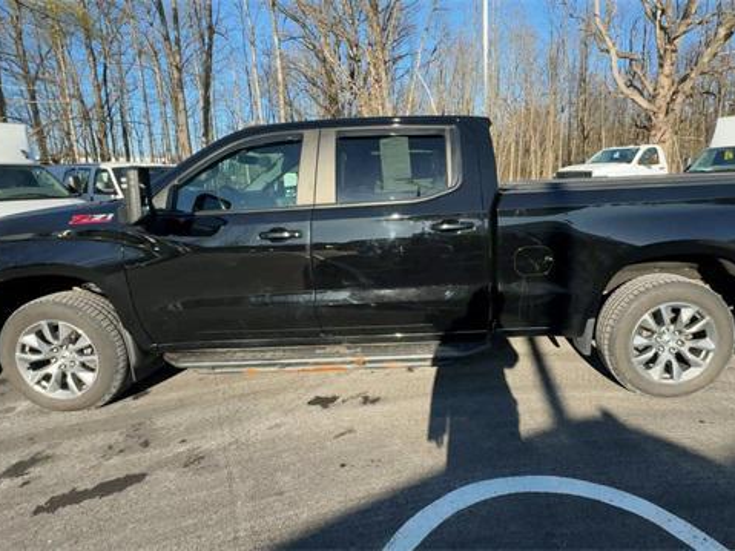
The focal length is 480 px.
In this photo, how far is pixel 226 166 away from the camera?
3.38 metres

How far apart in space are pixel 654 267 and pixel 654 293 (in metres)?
0.32

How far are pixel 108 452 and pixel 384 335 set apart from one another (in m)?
1.88

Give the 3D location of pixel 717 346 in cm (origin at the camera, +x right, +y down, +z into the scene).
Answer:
(238, 48, 315)

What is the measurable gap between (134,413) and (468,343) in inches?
96.0

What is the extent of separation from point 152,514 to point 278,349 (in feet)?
4.17

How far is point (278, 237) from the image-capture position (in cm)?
320

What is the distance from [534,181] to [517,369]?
155 cm

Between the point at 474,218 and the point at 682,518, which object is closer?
the point at 682,518

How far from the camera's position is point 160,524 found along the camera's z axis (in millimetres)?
2443

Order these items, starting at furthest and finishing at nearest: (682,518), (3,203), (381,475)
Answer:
1. (3,203)
2. (381,475)
3. (682,518)

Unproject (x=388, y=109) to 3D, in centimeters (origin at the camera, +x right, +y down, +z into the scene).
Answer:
(70, -519, 1510)

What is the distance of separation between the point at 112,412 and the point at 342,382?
65.6 inches

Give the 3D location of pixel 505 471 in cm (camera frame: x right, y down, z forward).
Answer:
(75, 106, 257)

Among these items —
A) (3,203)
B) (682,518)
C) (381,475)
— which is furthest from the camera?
(3,203)

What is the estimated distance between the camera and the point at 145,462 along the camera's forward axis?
2972mm

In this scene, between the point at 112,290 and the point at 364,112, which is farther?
the point at 364,112

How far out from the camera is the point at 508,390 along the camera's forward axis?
347cm

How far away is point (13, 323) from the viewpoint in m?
3.53

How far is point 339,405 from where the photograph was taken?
345 cm

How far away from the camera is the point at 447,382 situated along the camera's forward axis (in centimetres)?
365

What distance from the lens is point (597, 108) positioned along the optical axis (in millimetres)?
22560

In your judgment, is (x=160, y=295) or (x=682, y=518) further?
(x=160, y=295)
